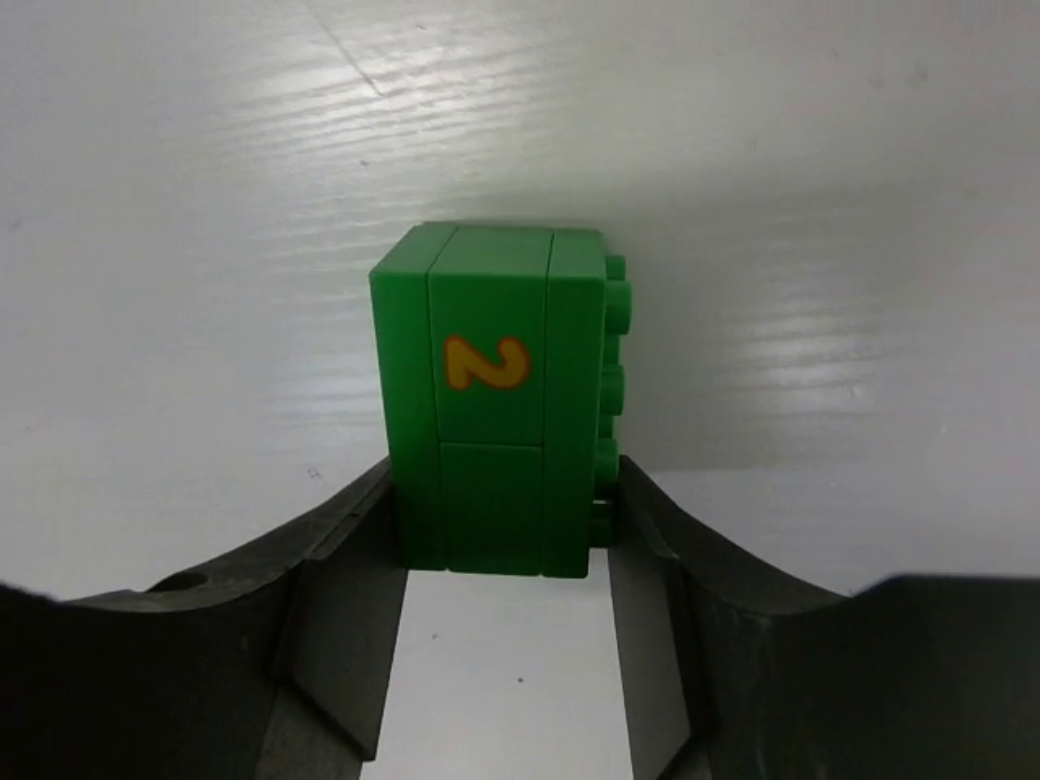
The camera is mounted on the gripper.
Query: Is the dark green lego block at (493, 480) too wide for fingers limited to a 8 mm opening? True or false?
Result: True.
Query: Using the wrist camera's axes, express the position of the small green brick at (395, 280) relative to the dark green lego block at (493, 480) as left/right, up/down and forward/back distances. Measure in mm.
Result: 15 left, then 35 up, then 16 back
